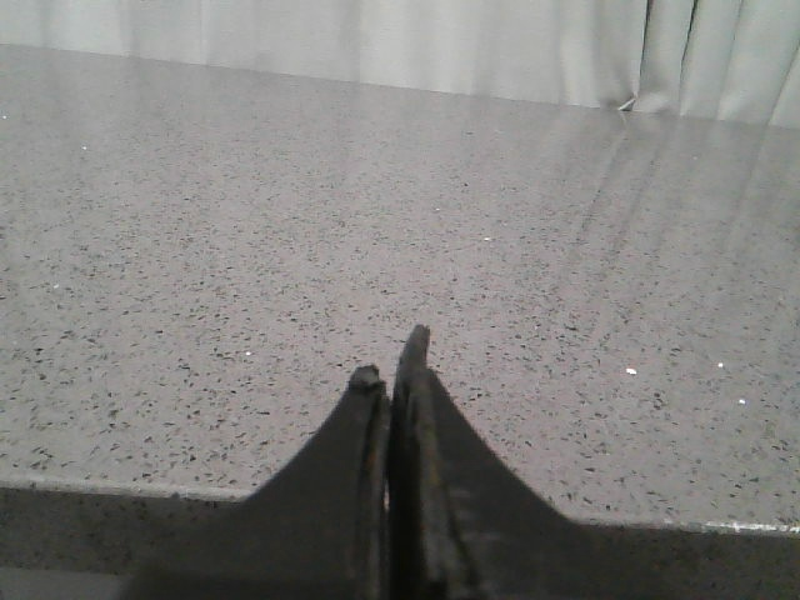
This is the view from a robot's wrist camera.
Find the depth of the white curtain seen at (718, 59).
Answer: around 74.3 centimetres
